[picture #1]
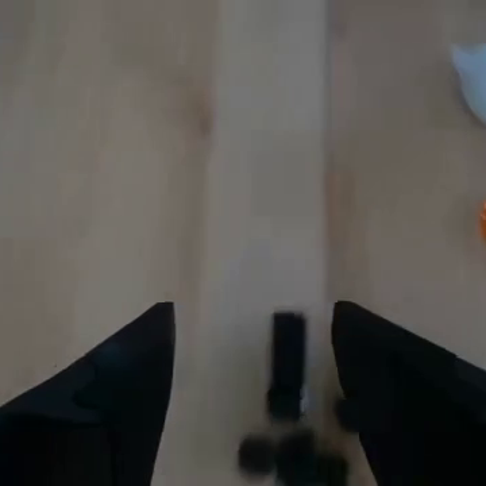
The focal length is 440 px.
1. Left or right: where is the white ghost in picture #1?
right
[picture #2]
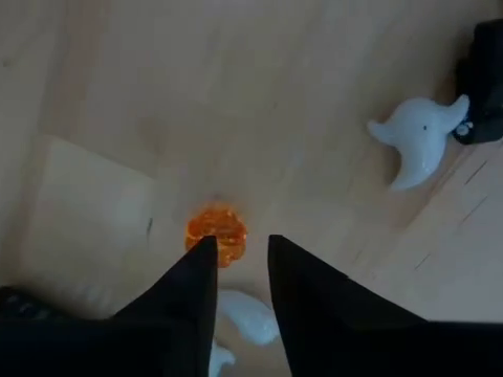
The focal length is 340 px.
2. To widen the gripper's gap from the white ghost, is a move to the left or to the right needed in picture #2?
left
